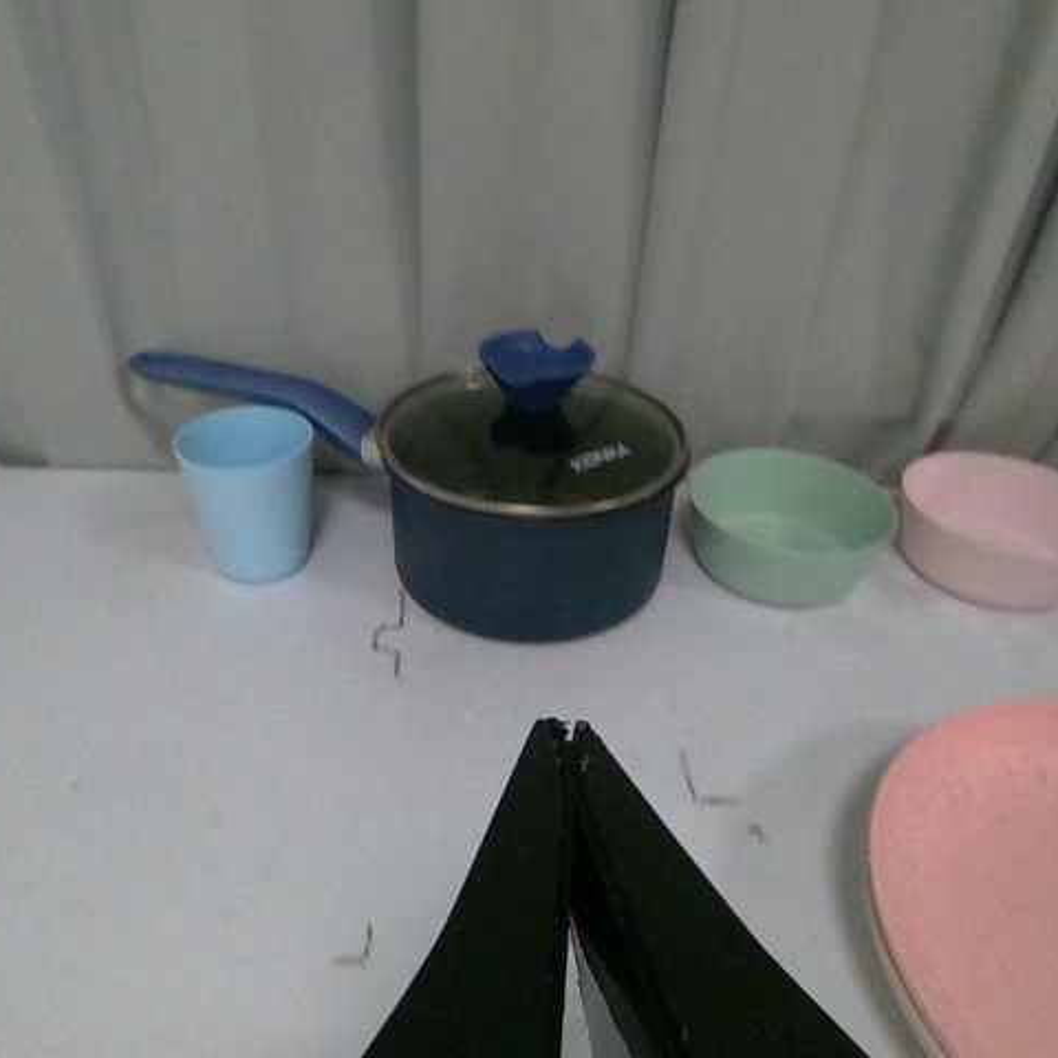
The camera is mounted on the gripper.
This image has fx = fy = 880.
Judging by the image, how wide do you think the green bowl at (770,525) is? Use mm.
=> 115 mm.
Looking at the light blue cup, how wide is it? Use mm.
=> 64 mm.
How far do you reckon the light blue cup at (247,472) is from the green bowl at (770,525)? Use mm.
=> 330 mm.
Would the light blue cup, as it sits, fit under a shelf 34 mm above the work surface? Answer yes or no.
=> No.
